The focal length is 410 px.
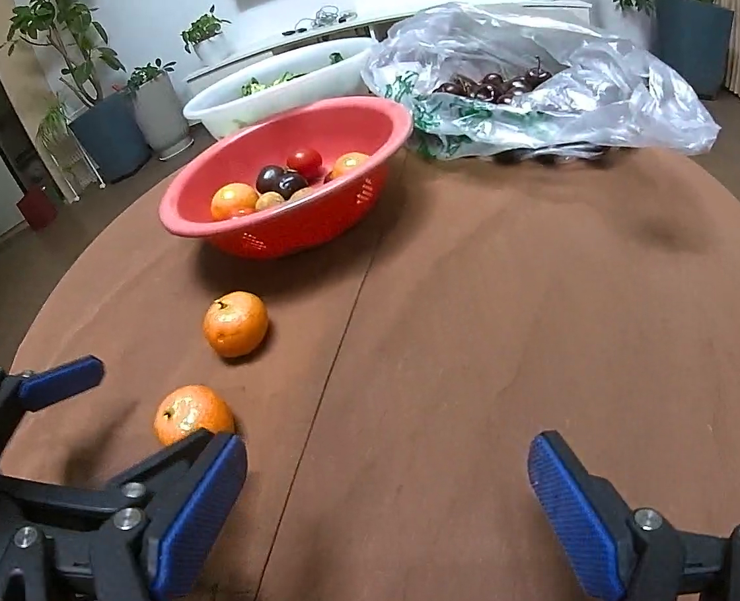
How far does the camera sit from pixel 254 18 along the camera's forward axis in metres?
1.753

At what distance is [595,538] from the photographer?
0.064 metres

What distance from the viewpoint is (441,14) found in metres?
0.316

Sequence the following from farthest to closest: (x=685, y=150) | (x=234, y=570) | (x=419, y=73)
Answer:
(x=419, y=73) → (x=685, y=150) → (x=234, y=570)

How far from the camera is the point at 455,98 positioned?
270 millimetres

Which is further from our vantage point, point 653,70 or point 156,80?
point 156,80

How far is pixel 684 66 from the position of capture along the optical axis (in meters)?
1.230

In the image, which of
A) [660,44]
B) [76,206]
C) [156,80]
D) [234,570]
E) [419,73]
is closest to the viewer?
[234,570]

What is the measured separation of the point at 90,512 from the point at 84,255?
16.87 inches

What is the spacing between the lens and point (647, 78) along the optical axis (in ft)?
0.615

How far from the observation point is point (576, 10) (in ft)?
4.248

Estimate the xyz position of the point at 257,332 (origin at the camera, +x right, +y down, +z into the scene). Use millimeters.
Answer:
(-61, 17, 212)

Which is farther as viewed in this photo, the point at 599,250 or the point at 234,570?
the point at 599,250

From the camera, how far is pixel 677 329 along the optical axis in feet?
0.532

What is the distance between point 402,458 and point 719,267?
21.9cm

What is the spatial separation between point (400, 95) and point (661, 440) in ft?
0.966

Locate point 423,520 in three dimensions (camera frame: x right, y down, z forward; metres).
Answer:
(0.020, 0.084, 0.138)

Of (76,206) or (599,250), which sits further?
(76,206)

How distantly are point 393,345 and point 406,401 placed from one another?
0.110 ft

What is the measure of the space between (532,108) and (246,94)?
389mm

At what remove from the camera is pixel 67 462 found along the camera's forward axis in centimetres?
19.7

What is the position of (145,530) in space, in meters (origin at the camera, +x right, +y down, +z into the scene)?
(-0.049, 0.048, 0.066)

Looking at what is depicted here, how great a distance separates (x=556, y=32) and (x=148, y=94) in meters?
2.214
